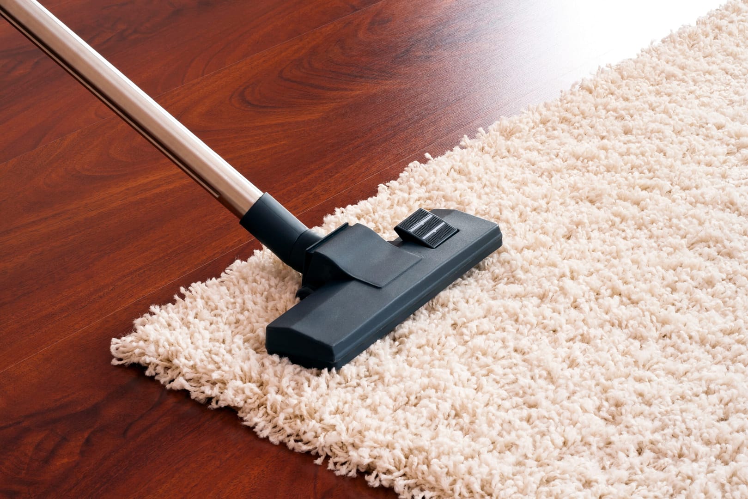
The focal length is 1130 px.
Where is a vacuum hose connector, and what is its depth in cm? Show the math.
Position in the image: (279, 230)
Opposite edges: (252, 205), (304, 253)
Span in pixels = sqrt((304 - 252)**2 + (253 - 205)**2) = 71 px
True span ~ 7.1 cm
Distance = focal length * true span / span in pixels = 1130 * 7.1 / 71 = 113.0 cm
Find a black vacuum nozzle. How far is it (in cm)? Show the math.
Position in the image: (374, 282)
Opposite edges: (267, 345), (489, 222)
Span in pixels = sqrt((489 - 267)**2 + (345 - 222)**2) = 254 px
True span ~ 23.9 cm
Distance = focal length * true span / span in pixels = 1130 * 23.9 / 254 = 106.3 cm
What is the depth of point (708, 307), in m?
1.06
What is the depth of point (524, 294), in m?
1.10
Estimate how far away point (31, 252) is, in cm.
125.0
